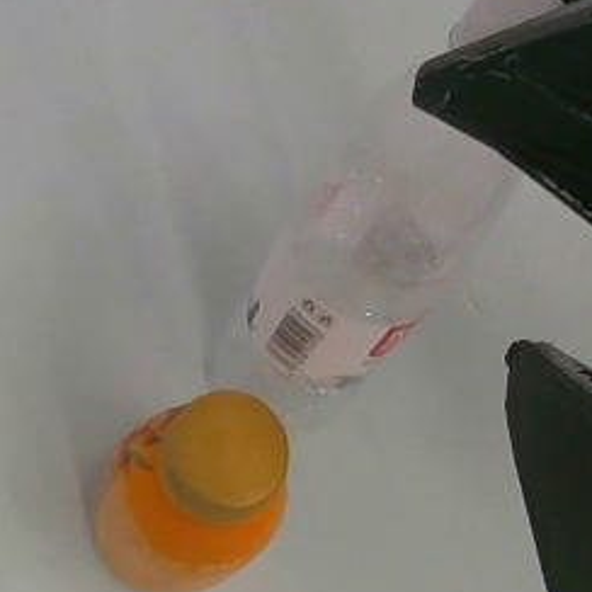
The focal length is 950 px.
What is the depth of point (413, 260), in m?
0.320
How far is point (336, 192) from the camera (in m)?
0.333
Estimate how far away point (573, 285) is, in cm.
51.0
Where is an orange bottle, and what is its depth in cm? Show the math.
Location: (190, 508)
Edges: (156, 418), (232, 570)
Size in pixels = sqrt((232 - 156)^2 + (570 - 418)^2) = 170 px
Real size ≈ 5.8 cm
Distance = focal length * real size / size in pixels = 950 * 5.8 / 170 = 32.4 cm
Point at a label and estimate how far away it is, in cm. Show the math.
Location: (304, 336)
Edges: (256, 288), (371, 364)
Size in pixels = sqrt((371 - 256)^2 + (364 - 288)^2) = 138 px
Real size ≈ 5.5 cm
Distance = focal length * real size / size in pixels = 950 * 5.5 / 138 = 37.9 cm
